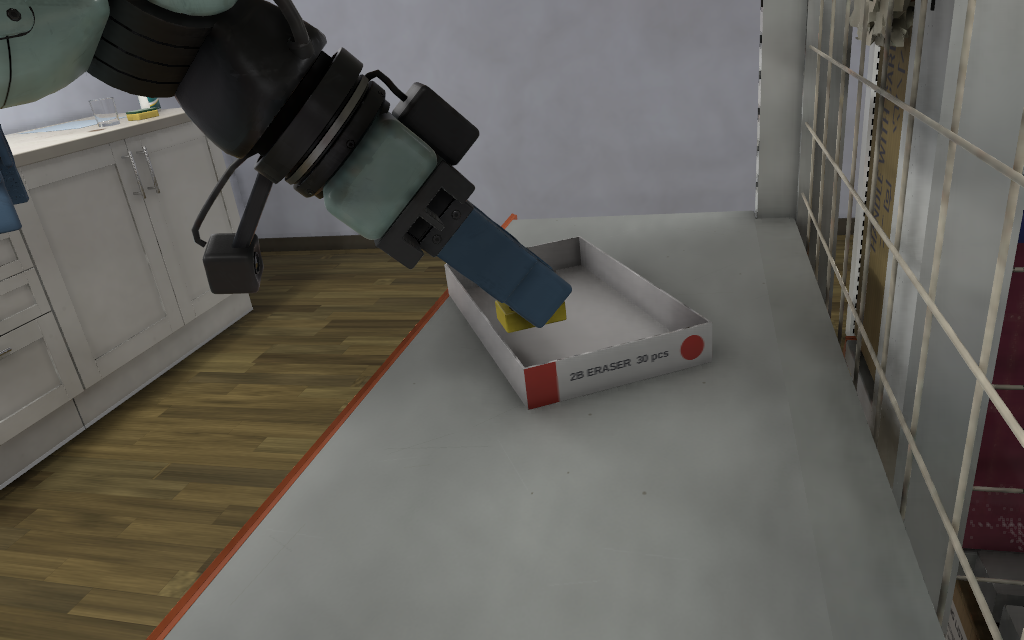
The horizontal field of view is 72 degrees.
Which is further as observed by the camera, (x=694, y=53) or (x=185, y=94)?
(x=694, y=53)

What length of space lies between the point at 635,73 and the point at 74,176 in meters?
2.29

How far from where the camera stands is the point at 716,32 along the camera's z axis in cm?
309.1

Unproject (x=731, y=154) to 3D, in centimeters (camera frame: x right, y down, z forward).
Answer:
(101.5, -76.5, 328.6)

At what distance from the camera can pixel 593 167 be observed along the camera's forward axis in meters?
3.47

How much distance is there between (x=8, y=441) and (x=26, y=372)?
216mm

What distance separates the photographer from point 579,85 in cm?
332.3

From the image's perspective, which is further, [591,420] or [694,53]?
[694,53]

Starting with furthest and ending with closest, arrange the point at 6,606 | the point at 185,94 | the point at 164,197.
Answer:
the point at 164,197 → the point at 6,606 → the point at 185,94

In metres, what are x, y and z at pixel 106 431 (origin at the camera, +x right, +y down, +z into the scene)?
(-1.349, 0.371, 2.364)

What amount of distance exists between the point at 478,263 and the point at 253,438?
2.06 metres

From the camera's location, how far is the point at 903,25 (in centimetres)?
46.8

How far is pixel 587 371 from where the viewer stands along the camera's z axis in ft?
1.30

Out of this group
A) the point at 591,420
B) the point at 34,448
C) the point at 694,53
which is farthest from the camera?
the point at 694,53

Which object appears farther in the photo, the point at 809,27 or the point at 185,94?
the point at 809,27

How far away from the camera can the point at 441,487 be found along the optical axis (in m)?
0.34

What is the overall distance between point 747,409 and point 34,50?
0.34 meters

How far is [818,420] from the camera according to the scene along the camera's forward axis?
0.35 metres

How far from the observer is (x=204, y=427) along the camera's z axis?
231.5cm

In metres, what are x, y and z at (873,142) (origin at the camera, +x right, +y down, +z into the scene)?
(0.316, -0.155, 0.621)

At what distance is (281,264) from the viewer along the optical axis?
12.686ft

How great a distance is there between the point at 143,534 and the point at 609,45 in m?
2.66

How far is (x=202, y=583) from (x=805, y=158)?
568 mm
